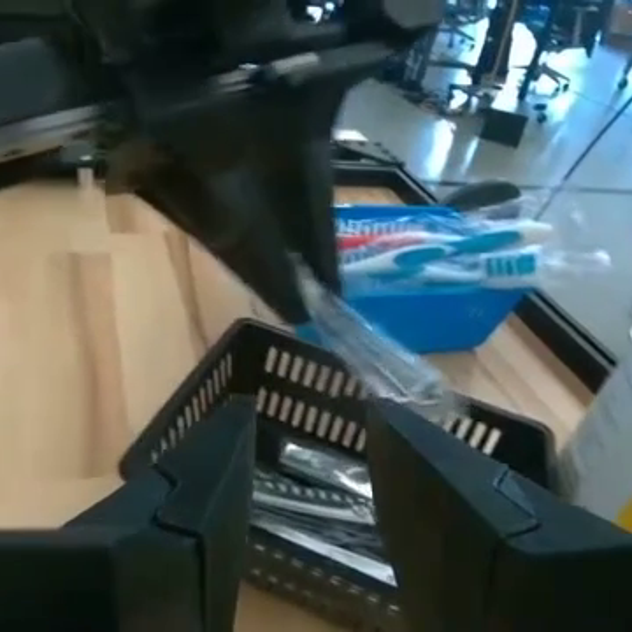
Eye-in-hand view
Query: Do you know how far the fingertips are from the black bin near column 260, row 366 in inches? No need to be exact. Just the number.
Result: 7
